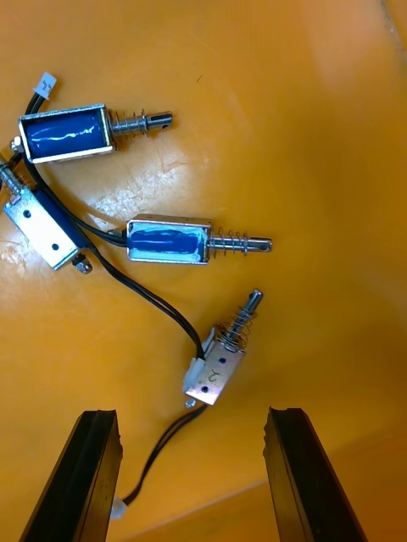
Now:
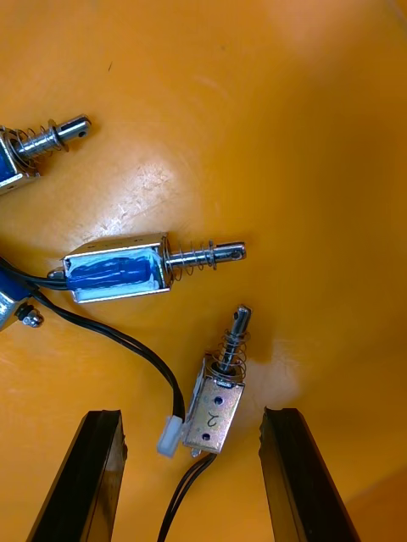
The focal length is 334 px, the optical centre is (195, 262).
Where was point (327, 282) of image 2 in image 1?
[324, 285]
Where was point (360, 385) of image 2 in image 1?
[330, 372]
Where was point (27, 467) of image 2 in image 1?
[36, 395]
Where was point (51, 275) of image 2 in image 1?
[110, 233]
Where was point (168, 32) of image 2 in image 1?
[250, 64]
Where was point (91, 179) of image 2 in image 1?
[160, 162]
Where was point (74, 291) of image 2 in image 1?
[129, 249]
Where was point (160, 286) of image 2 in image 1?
[201, 260]
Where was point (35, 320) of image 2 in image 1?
[86, 267]
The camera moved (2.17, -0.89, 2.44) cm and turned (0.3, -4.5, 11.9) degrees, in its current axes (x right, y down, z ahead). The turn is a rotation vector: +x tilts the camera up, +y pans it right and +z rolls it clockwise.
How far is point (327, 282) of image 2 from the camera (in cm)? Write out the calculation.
Match in image 1: (324, 285)
Lens distortion: small
Without the rotation = (324, 285) rotated by (-0.3, 4.5, -11.9) degrees = (357, 257)
Shift in x = 357 - 327 = 30 px
Pixels from centre = 357 - 195 = 162 px
Depth = (focal length * move right - pixels from centre * move ahead) / shift = (334 * 2.17 - 162 * 2.44) / 30 = (724.78 - 395.28) / 30 = 329.5 / 30 = 11.0 cm
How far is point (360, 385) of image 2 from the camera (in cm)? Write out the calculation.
Match in image 1: (330, 372)
Lens distortion: small
Without the rotation = (330, 372) rotated by (-0.3, 4.5, -11.9) degrees = (383, 344)
Shift in y = 344 - 385 = -41 px
Pixels from centre = 344 - 262 = 82 px
Depth = (focal length * move down - pixels from centre * move ahead) / shift = (334 * (-0.89) - 82 * 2.44) / (-41) = (-297.26 - 200.08) / (-41) = -497.34 / (-41) = 12.1 cm
